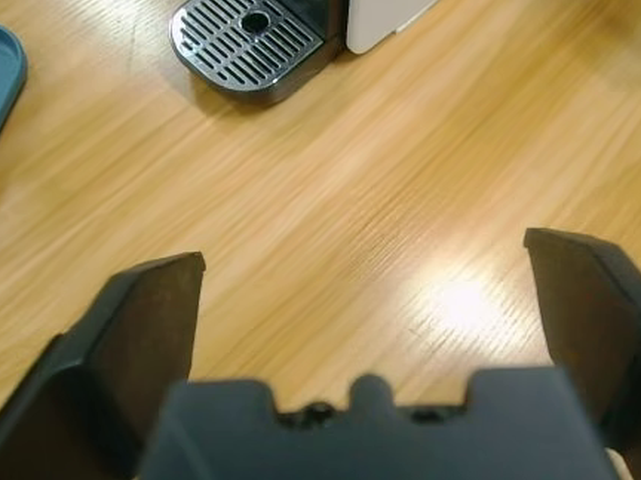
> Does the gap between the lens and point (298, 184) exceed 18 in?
no
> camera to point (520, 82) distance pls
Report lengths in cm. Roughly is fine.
33 cm
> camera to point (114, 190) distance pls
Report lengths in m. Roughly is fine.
0.29 m
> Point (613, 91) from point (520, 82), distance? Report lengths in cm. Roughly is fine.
8 cm
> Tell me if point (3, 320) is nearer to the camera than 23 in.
yes
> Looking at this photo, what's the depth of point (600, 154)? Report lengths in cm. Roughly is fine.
31 cm
